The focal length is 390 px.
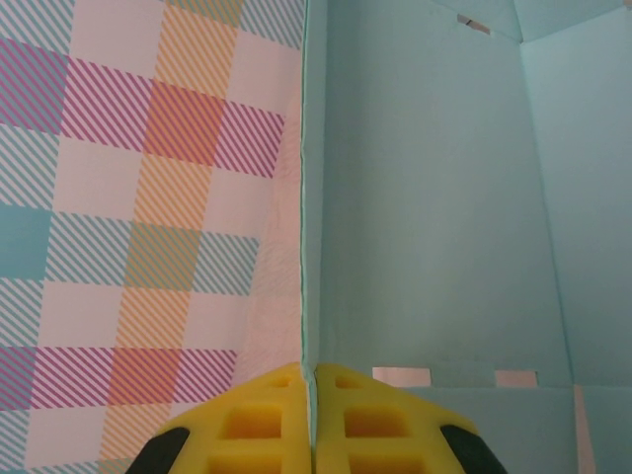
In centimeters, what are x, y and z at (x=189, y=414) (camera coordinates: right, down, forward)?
(-2.1, 3.1, 6.7)

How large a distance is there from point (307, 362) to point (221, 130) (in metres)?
0.47

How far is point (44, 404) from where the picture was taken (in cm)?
49.9

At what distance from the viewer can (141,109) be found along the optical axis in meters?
0.46

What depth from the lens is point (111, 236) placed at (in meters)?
0.48

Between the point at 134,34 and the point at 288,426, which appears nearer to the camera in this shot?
the point at 288,426

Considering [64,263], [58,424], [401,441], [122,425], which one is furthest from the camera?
[122,425]

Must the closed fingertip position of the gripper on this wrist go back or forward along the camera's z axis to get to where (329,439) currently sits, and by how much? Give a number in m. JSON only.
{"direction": "back", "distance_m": 0.033}

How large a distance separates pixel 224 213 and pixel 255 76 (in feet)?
0.60

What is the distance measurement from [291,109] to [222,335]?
1.095 ft

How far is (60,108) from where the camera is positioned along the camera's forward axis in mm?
431

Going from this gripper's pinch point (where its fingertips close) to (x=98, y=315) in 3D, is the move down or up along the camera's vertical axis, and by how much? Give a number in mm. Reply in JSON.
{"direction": "down", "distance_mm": 65}

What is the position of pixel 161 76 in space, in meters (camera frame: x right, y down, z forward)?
(-0.179, -0.194, 0.462)

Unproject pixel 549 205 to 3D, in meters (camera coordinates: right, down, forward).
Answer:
(0.122, -0.016, 0.196)

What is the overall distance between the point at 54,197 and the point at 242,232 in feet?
0.75

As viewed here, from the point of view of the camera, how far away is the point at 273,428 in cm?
7.1

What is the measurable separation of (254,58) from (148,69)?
130 mm

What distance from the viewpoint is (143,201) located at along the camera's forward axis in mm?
487

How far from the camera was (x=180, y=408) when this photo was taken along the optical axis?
1.885ft

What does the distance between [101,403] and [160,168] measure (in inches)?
13.07

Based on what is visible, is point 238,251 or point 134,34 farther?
point 238,251

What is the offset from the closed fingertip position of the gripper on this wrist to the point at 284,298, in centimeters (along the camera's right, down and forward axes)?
(-2.9, 3.2, 33.9)

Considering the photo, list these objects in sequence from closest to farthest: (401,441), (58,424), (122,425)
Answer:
1. (401,441)
2. (58,424)
3. (122,425)

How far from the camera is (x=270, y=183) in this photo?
1.779 ft

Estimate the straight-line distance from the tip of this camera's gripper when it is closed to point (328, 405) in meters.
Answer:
0.02

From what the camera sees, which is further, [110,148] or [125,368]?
[125,368]

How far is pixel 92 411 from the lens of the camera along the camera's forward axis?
525 millimetres
